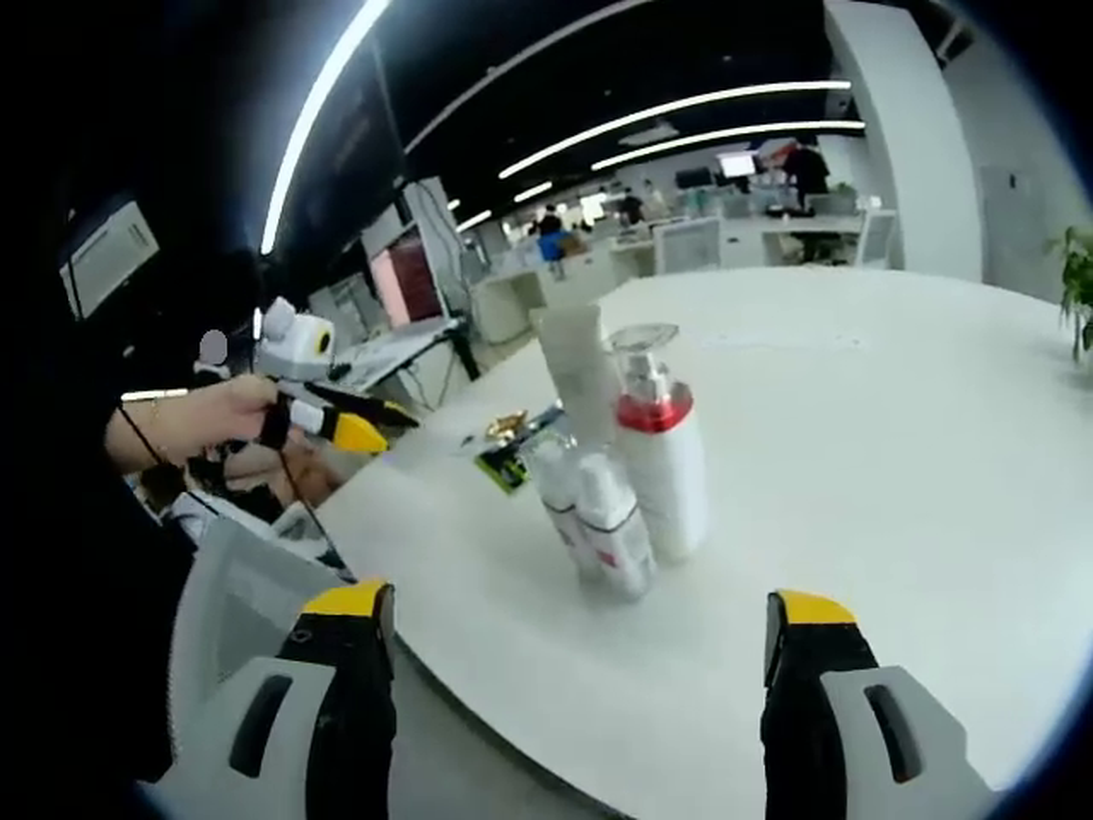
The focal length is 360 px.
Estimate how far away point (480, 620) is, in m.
0.251
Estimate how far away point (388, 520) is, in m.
0.413
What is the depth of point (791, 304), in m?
0.596
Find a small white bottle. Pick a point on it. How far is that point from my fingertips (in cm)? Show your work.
Where the fingertips would meet: at (598, 572), depth: about 12.8 cm
Small white bottle: at (608, 513), depth: about 18.7 cm
Forward = object depth - fingertip depth = 18.7 - 12.8 = 5.9 cm
Right of the fingertips: about 1.0 cm
Down from the fingertips: about -0.9 cm
Total distance = sqrt(forward^2 + right^2 + down^2) = sqrt(5.9^2 + 1.0^2 + (-0.9)^2) = 6.1 cm
